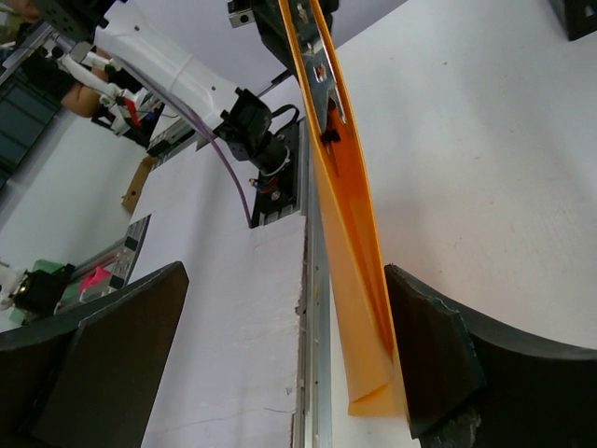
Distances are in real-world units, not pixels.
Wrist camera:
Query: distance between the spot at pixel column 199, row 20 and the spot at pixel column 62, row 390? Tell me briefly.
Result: Around 84.9 centimetres.
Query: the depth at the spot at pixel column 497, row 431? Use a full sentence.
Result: The camera is 6.8 centimetres from the spot at pixel column 497, row 431.
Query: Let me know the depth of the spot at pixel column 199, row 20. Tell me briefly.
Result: It's roughly 75.9 centimetres from the lens.
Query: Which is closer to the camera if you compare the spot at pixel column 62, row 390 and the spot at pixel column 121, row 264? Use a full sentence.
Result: The spot at pixel column 62, row 390 is the nearer one.
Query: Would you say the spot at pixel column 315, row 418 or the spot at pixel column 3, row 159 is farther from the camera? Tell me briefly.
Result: the spot at pixel column 3, row 159
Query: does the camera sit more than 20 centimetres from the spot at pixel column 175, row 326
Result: no
